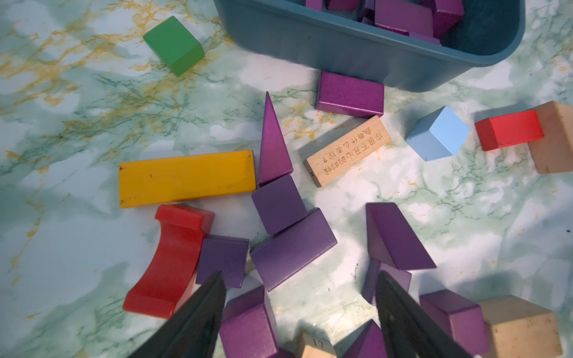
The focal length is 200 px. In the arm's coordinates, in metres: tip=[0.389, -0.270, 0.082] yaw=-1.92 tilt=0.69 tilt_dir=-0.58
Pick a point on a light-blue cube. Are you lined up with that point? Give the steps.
Light-blue cube: pixel (437, 133)
Spot straight below the gripper: (282, 257)
Offset right in the picture ≈ 0.126 m
Offset up in the picture ≈ 0.090 m
Picture right, in the arm's axes = (cos(yaw), sin(yaw)) = (cos(-1.92), sin(-1.92)) = (-0.342, -0.940)
Picture up, in the arm's axes = (-sin(yaw), cos(yaw)) = (0.940, -0.342)
Move = offset right · picture right + offset up · picture up = 0.126 · (-0.342, -0.940) + 0.090 · (0.940, -0.342) = (0.042, -0.149) m
New position = tip + move = (0.389, -0.270) + (0.042, -0.149) = (0.431, -0.419) m
Length of the move = √(0.042² + (-0.149)²) = 0.155 m
Lined up (within 0.02 m)? 0.155 ≥ 0.02, so no
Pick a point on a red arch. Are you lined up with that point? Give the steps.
Red arch: pixel (168, 263)
Spot straight below the gripper: (282, 257)
Offset right in the picture ≈ -0.077 m
Offset up in the picture ≈ -0.001 m
Picture right, in the arm's axes = (cos(yaw), sin(yaw)) = (cos(-1.92), sin(-1.92)) = (-0.342, -0.940)
Picture up, in the arm's axes = (-sin(yaw), cos(yaw)) = (0.940, -0.342)
Move = offset right · picture right + offset up · picture up = -0.077 · (-0.342, -0.940) + (-0.001) · (0.940, -0.342) = (0.025, 0.073) m
New position = tip + move = (0.389, -0.270) + (0.025, 0.073) = (0.414, -0.197) m
Length of the move = √(0.025² + 0.073²) = 0.077 m
Lined up (within 0.02 m)? 0.077 ≥ 0.02, so no
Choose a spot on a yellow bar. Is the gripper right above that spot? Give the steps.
Yellow bar: pixel (187, 178)
Spot straight below the gripper: (282, 257)
Offset right in the picture ≈ -0.069 m
Offset up in the picture ≈ 0.053 m
Picture right, in the arm's axes = (cos(yaw), sin(yaw)) = (cos(-1.92), sin(-1.92)) = (-0.342, -0.940)
Picture up, in the arm's axes = (-sin(yaw), cos(yaw)) = (0.940, -0.342)
Move = offset right · picture right + offset up · picture up = -0.069 · (-0.342, -0.940) + 0.053 · (0.940, -0.342) = (0.073, 0.047) m
New position = tip + move = (0.389, -0.270) + (0.073, 0.047) = (0.462, -0.223) m
Length of the move = √(0.073² + 0.047²) = 0.087 m
Lined up (within 0.02 m)? 0.087 ≥ 0.02, so no
